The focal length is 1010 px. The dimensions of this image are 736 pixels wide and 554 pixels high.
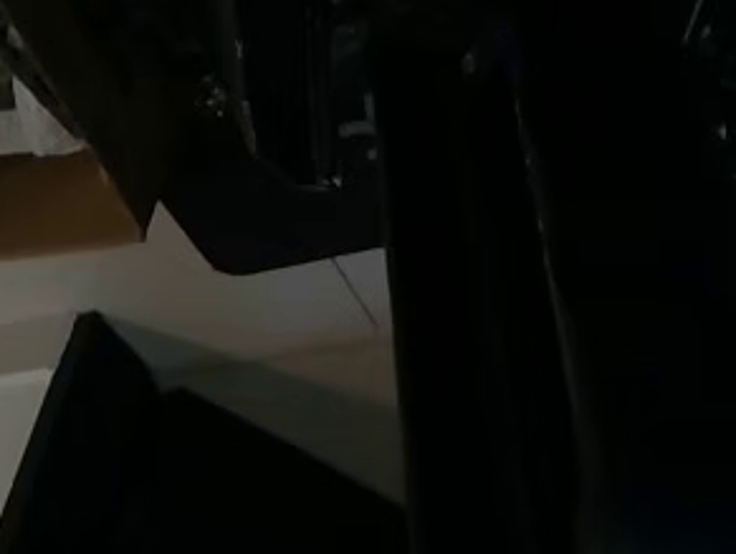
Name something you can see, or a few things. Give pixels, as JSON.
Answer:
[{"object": "looped dark handle", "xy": [580, 332]}]

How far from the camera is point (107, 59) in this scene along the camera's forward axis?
66.1 cm

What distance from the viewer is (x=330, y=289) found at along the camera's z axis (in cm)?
95.6

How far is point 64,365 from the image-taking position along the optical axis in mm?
961

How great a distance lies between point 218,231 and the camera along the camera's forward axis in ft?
2.92

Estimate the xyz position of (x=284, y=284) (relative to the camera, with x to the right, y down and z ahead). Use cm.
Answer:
(-7.8, 0.8, 95.5)

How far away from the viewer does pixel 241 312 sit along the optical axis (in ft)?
3.27

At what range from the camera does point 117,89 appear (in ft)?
2.20

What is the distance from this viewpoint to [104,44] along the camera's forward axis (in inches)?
25.91

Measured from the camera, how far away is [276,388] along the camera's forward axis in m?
1.10
